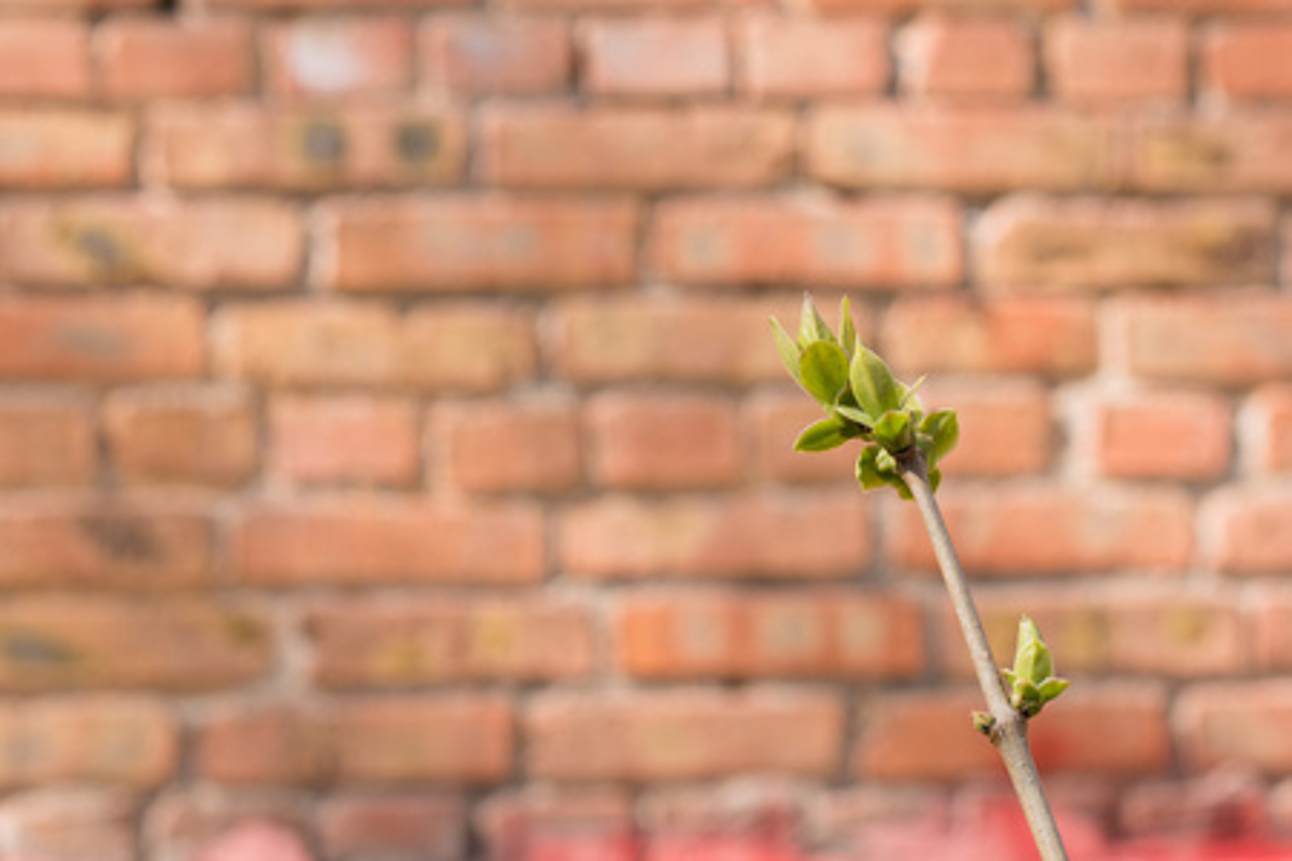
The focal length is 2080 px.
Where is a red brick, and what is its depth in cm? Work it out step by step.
Location: (681, 736)
Opposite edges: (526, 736), (842, 733)
Apparent size = sqrt((842 - 526)**2 + (736 - 733)**2) = 316 px
Actual size ~ 24.0 cm
Depth = focal length * actual size / apparent size = 2080 * 24.0 / 316 = 158.0 cm
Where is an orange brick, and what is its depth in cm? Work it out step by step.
Location: (478, 245)
Opposite edges: (331, 245), (633, 242)
Apparent size = sqrt((633 - 331)**2 + (245 - 242)**2) = 302 px
Actual size ~ 23.0 cm
Depth = focal length * actual size / apparent size = 2080 * 23.0 / 302 = 158.4 cm
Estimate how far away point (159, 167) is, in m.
1.59
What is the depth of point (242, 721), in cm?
156.8
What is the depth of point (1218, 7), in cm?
161.1
